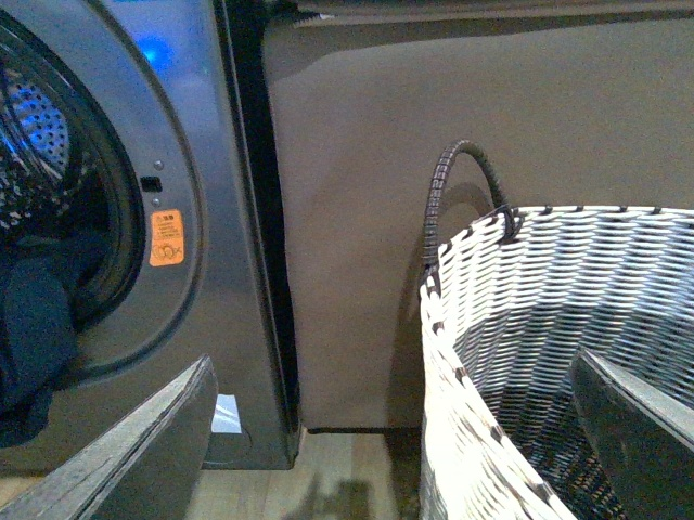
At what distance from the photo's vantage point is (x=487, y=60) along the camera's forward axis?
26.8 cm

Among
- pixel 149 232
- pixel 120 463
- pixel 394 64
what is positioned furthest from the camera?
pixel 149 232

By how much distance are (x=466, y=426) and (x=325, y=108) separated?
221 millimetres

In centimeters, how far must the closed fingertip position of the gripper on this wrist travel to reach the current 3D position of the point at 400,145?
22.6

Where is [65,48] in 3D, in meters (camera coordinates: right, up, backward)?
(-0.198, 0.153, -0.301)

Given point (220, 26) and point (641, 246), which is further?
point (641, 246)

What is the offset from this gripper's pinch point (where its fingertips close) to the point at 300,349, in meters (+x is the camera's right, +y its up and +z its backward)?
(-0.057, -0.066, -0.355)

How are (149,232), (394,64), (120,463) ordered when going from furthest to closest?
(149,232)
(394,64)
(120,463)

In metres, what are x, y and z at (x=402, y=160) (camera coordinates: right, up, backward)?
(0.039, 0.073, -0.304)

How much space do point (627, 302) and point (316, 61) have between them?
347mm

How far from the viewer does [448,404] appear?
0.20 m

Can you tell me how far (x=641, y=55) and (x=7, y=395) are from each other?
1.912 feet

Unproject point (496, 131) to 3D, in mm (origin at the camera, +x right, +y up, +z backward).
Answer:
(100, 90, -289)

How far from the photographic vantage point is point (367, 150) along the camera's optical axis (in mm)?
306

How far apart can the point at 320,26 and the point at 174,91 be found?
0.12 metres

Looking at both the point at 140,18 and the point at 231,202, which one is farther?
the point at 231,202

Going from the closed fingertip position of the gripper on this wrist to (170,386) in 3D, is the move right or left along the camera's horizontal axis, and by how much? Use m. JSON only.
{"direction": "left", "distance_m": 0.045}

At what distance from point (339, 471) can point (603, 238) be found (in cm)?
43.3

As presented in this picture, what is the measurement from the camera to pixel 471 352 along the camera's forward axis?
16.59 inches

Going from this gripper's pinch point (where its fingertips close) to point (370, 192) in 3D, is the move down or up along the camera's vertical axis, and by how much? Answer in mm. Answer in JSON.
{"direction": "up", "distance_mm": 77}

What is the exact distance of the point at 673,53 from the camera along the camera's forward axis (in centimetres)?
26.5

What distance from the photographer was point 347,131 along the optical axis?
11.90 inches

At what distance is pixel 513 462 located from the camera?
16.6 cm

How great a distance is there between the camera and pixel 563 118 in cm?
28.5

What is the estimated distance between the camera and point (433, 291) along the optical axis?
27.6 cm

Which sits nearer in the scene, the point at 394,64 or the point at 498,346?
the point at 394,64

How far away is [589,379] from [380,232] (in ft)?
0.84
